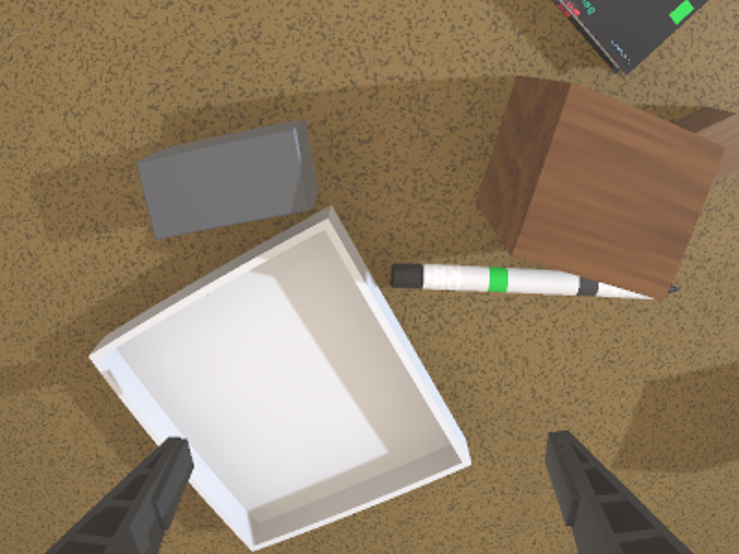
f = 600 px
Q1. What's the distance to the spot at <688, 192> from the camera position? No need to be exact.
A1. It's 156 millimeters away.

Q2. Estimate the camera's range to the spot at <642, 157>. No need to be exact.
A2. Close to 153 millimeters.

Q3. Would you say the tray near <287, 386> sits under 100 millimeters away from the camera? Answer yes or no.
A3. No.

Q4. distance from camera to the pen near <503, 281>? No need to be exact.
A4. Roughly 224 millimeters.

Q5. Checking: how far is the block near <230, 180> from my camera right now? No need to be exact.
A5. The depth is 190 millimeters.

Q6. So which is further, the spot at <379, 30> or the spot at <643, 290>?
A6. That's the spot at <379, 30>.

